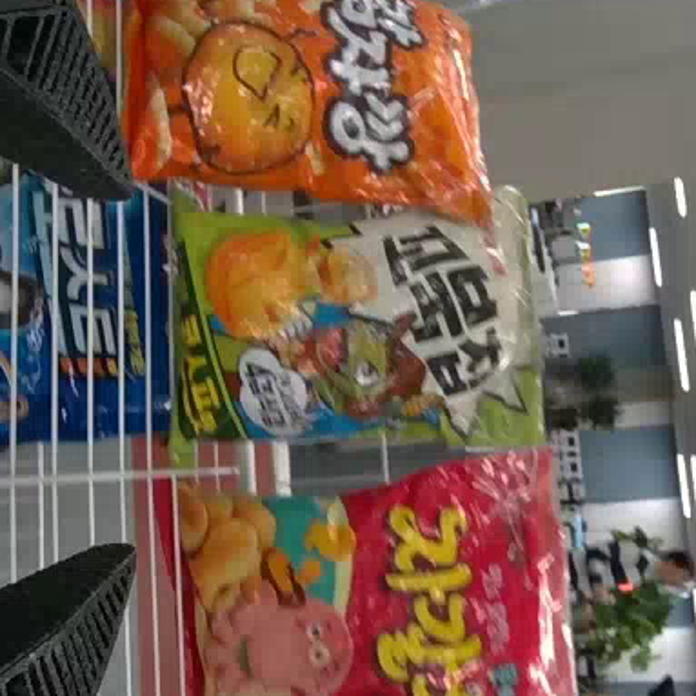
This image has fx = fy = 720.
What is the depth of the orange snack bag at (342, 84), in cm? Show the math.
Actual size ≈ 20.7 cm
Opposite edges: (129, 56), (477, 103)
Size in the image = √((477 − 129)² + (103 − 56)²) = 351 px
Depth = focal length × actual size / size in the image = 720 × 20.7 / 351 = 42.5 cm
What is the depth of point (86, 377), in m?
0.42
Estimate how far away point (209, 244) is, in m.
0.40
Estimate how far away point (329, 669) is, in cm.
36.6
